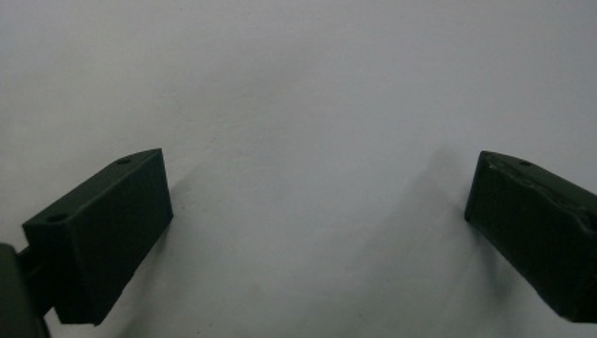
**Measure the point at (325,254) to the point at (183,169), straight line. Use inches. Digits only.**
2.1

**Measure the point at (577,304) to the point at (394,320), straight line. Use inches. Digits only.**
1.6

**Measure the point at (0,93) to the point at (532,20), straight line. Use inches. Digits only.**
8.7

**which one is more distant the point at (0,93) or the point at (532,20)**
point at (532,20)

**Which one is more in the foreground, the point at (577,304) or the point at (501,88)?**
point at (577,304)

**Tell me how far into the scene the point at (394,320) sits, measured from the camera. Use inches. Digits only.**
3.4

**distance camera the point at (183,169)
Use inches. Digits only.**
4.1

